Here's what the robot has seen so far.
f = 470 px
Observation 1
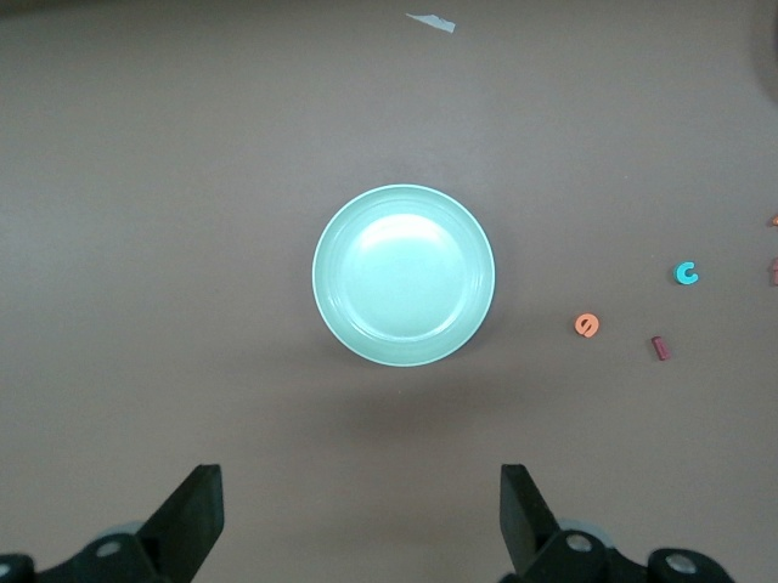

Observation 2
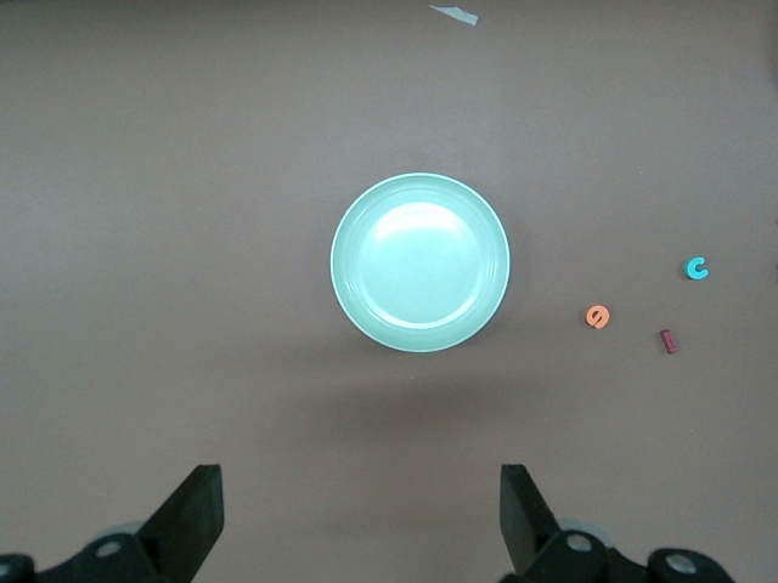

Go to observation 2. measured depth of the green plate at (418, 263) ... 53.9 cm.
